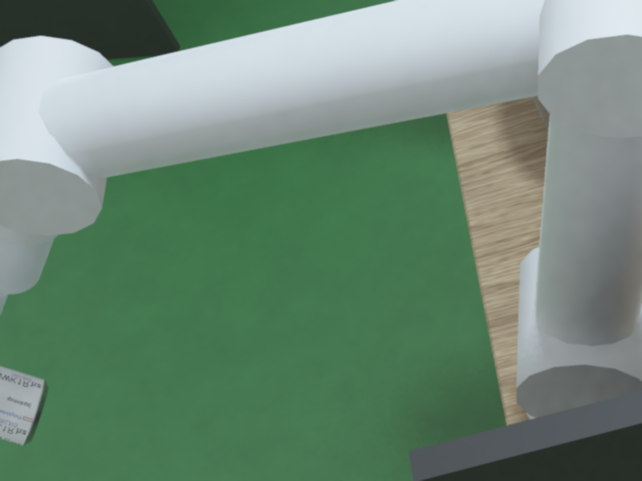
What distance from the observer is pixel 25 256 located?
140.9cm

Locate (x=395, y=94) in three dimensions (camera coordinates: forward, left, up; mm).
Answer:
(1162, -43, 84)

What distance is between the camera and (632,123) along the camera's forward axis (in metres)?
1.103

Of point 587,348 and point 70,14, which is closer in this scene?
point 587,348

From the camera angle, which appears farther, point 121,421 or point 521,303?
point 121,421

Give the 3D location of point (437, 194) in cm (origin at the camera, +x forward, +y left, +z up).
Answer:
(266.6, -15.5, 6.1)

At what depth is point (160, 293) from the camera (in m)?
2.726

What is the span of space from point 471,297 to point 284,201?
1.069 feet

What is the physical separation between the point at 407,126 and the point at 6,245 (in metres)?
1.395

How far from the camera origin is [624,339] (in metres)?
1.355

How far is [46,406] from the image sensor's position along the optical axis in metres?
2.685

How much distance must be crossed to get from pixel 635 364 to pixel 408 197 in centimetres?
133.8

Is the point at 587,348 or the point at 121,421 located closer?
the point at 587,348

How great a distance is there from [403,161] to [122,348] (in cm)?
45.3

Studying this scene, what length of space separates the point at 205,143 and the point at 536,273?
27.4 centimetres

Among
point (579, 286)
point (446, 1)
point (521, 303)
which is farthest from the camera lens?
point (521, 303)

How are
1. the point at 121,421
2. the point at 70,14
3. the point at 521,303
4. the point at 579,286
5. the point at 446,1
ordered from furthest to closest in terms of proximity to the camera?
the point at 70,14 → the point at 121,421 → the point at 521,303 → the point at 579,286 → the point at 446,1

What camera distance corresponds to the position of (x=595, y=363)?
1.338 metres

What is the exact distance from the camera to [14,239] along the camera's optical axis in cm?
138.8

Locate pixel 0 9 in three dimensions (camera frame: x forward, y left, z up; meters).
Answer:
(2.916, 0.465, 0.335)

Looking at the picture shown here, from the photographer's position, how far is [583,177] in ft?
3.880

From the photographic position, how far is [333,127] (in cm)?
120.6

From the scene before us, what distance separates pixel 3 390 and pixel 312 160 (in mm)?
1272
